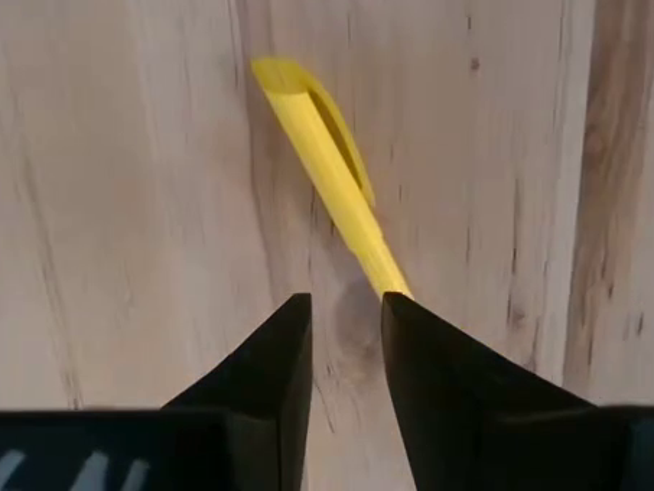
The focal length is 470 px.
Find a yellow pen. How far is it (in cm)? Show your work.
Position in the image: (328, 166)
Endpoints: (315, 187), (362, 162)
Size in the image = sqrt((362 - 315)^2 + (187 - 162)^2) = 53 px
True size: about 1.6 cm
Depth = focal length * true size / size in the image = 470 * 1.6 / 53 = 14.2 cm
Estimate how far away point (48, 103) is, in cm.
15.2
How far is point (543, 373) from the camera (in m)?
0.155
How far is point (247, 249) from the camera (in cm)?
15.7
